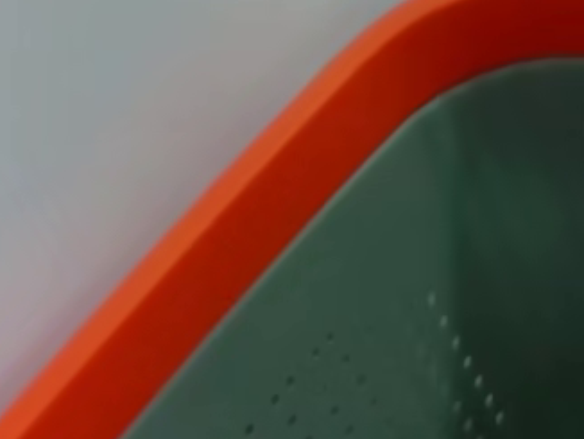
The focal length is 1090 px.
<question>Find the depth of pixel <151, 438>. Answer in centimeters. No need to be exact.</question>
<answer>roughly 25 cm</answer>
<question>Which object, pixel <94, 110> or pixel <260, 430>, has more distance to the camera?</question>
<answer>pixel <260, 430></answer>
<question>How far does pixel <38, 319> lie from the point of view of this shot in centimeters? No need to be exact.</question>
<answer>roughly 24 cm</answer>
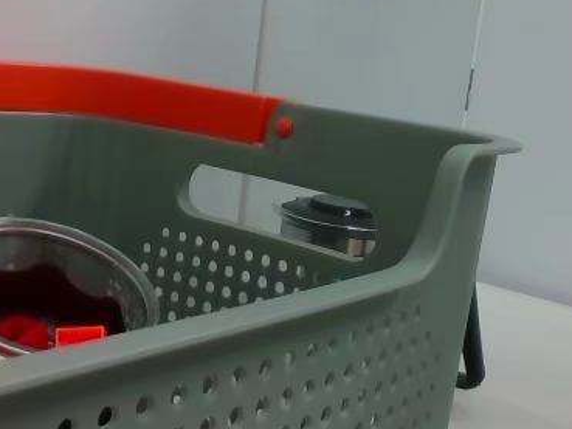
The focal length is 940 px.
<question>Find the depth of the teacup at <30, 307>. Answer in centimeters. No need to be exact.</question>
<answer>roughly 34 cm</answer>
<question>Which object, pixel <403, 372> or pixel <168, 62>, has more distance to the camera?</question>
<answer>pixel <168, 62></answer>
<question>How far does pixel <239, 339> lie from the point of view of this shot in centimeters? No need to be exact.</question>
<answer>roughly 22 cm</answer>
